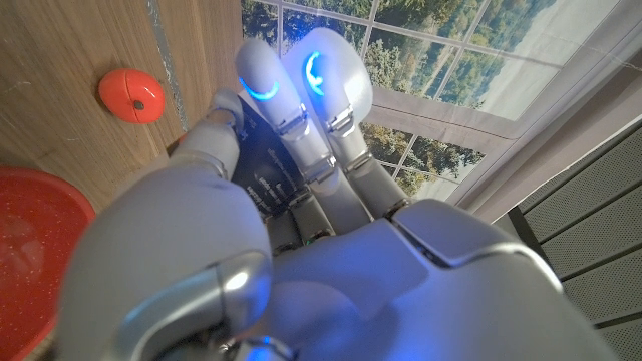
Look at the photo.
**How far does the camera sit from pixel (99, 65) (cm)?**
24.3 centimetres

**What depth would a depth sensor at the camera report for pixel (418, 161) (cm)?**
68.3 centimetres

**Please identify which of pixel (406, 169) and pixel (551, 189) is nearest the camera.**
pixel (406, 169)

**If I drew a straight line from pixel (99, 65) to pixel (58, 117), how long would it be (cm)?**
6.6 centimetres

